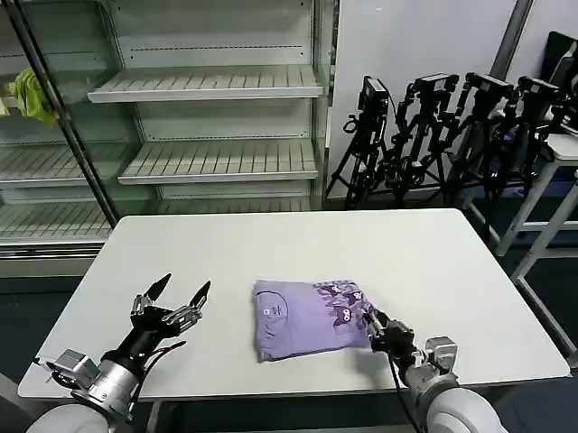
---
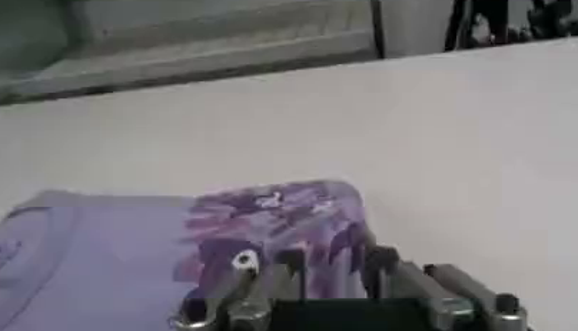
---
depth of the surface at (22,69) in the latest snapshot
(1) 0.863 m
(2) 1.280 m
2

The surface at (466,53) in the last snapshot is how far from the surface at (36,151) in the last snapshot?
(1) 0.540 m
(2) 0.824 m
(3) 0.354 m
1

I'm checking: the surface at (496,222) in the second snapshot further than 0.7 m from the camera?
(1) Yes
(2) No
2

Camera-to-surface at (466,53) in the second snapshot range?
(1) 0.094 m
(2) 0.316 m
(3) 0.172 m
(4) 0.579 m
4

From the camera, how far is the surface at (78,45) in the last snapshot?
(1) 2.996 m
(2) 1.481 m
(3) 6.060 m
2

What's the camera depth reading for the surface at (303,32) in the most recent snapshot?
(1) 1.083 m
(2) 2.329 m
1

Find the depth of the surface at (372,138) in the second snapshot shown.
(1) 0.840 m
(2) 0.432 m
2

